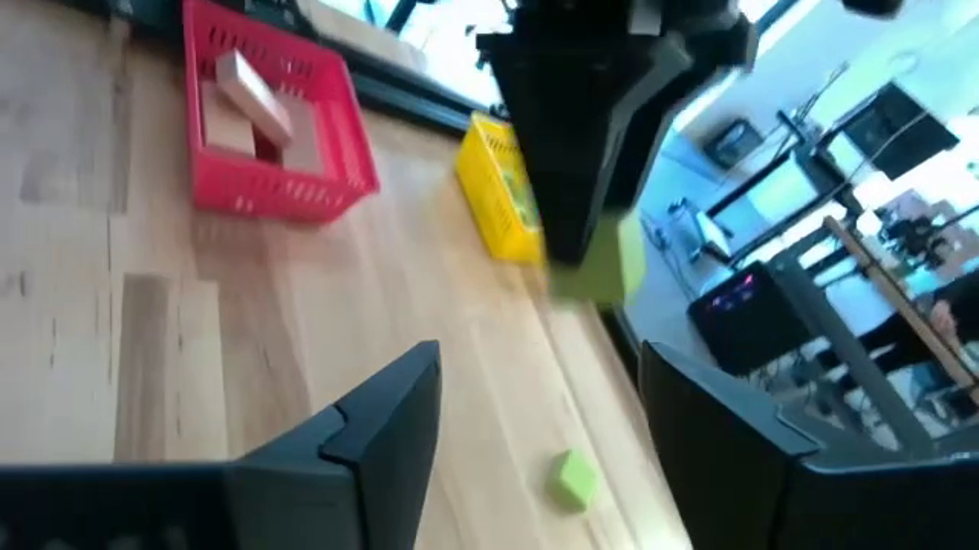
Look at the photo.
1. Side of the yellow bin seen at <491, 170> with respect to the end effector: left or right?
left
2. Does reaching the light green block seen at <572, 482> mean moving the hand left or right?
right
3. How much does the wrist need to advance for the fingertips to be even with the light green block seen at <572, 482>?
approximately 176 mm
4. As viewed from the wrist camera, by how much is the light green block seen at <572, 482> above or below the gripper's line?
down 200 mm
5. What distance along the pointing axis separates the jaws from the yellow bin?
approximately 377 mm
